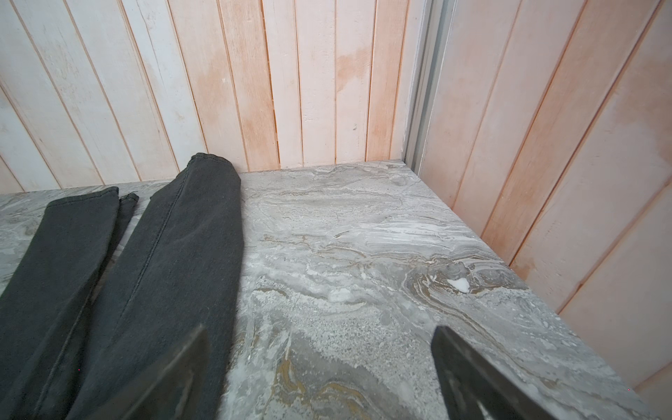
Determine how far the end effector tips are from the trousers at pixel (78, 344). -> The gap is 244mm.
